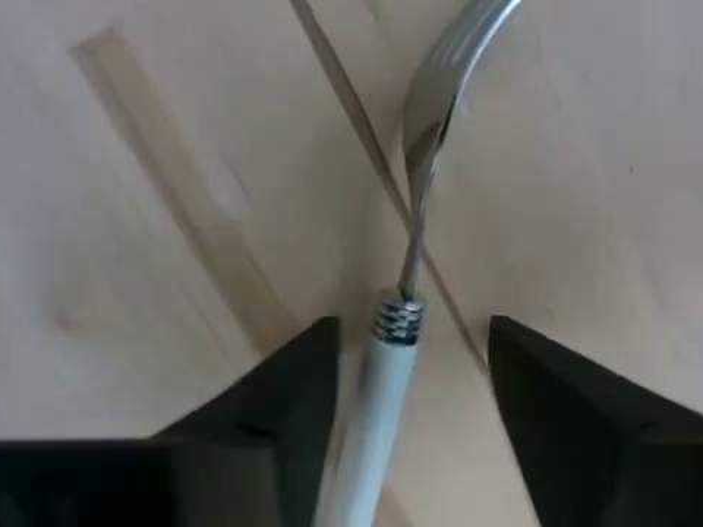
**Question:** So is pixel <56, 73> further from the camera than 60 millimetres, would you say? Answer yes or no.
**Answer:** Yes

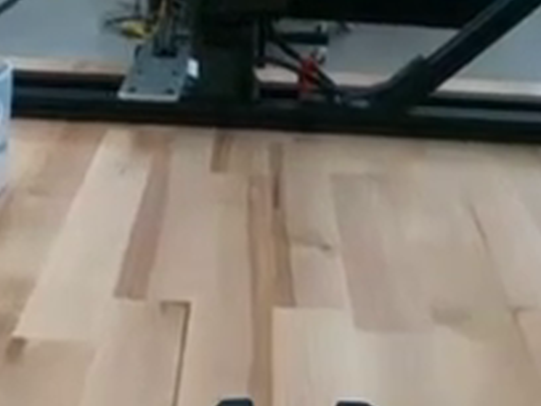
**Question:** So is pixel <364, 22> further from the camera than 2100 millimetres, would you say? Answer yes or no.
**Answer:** No

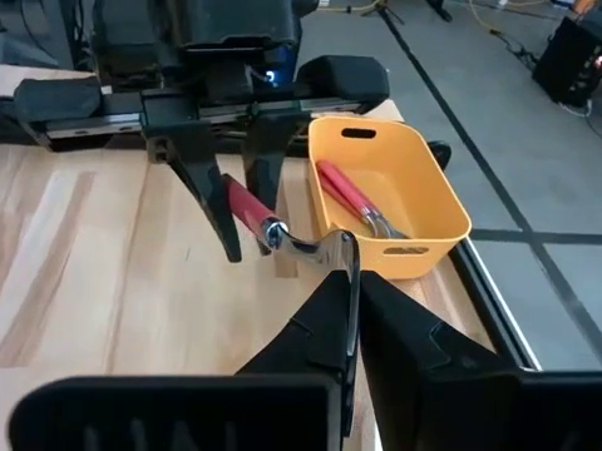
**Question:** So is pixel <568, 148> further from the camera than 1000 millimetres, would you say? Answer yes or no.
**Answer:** Yes

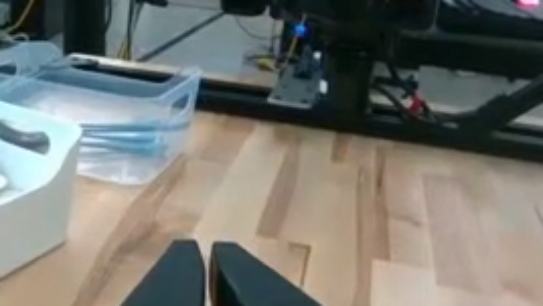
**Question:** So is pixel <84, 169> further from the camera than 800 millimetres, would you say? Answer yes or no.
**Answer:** No

